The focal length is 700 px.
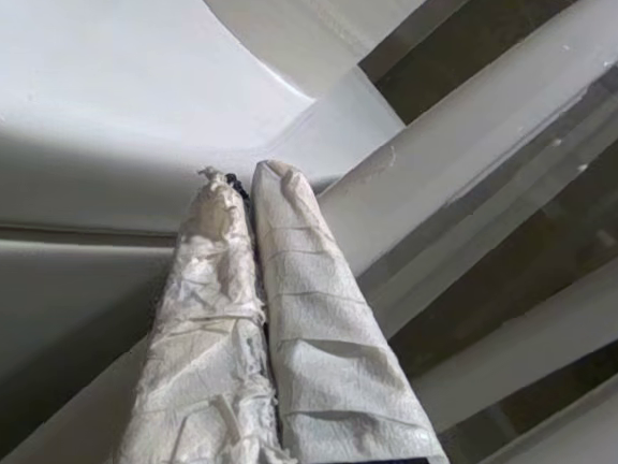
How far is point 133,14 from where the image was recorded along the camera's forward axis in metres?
0.192

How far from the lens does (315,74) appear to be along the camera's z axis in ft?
0.913

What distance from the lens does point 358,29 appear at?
0.890 ft

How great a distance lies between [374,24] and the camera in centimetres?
27.1

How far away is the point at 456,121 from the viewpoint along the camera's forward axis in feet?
0.451

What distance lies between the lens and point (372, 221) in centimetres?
13.0

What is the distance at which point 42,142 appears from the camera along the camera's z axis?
0.133m
